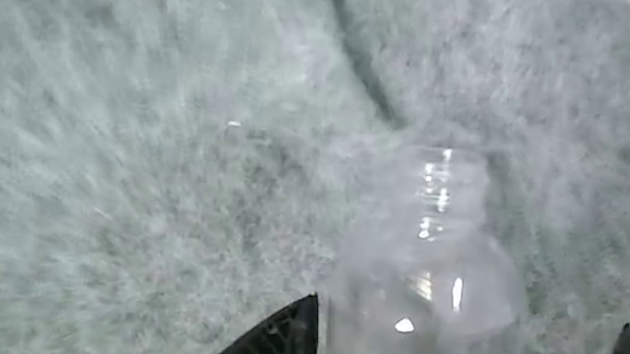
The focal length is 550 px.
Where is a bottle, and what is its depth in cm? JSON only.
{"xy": [424, 301], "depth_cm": 12.8}
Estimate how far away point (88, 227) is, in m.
0.127
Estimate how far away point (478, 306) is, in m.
0.132
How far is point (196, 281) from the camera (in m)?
0.133
